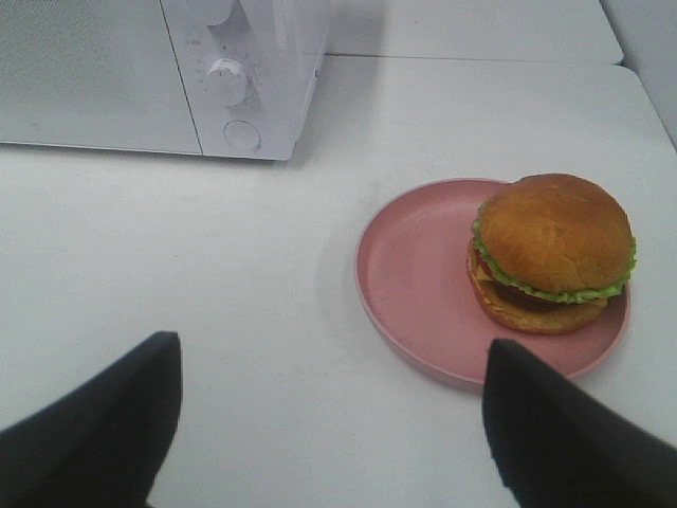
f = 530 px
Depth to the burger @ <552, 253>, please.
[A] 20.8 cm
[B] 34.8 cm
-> B
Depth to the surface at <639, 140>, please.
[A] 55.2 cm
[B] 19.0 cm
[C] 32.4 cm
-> A
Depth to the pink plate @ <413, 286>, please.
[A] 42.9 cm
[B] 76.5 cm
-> A
